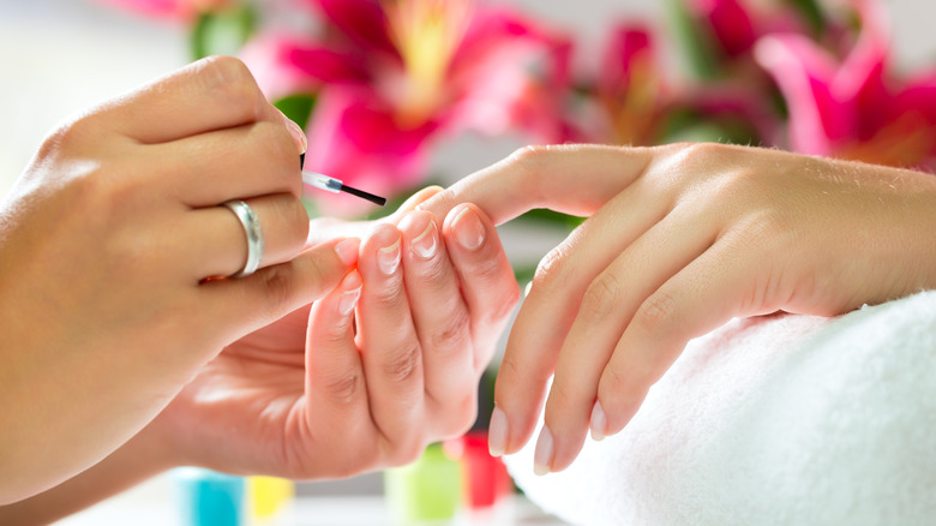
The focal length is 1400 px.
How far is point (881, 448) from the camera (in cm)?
31.5
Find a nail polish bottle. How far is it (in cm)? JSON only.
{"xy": [479, 455], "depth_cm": 65.5}
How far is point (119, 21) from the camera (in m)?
0.75
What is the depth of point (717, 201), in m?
0.36
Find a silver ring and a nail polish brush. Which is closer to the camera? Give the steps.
Silver ring: at (251, 233), depth ≈ 34.4 cm
Nail polish brush: at (336, 185), depth ≈ 38.6 cm
Compare the depths: 34.4 < 38.6
Closer: silver ring
